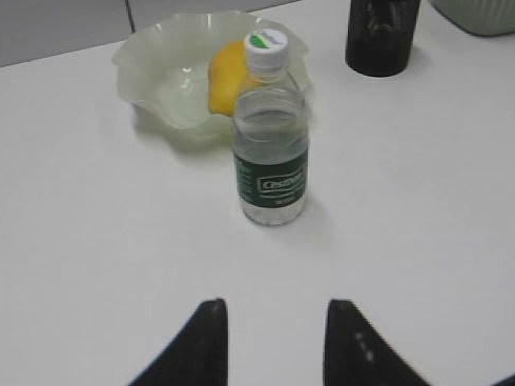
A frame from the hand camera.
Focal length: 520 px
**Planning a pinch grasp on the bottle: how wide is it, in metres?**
0.057

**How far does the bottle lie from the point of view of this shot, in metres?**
0.388

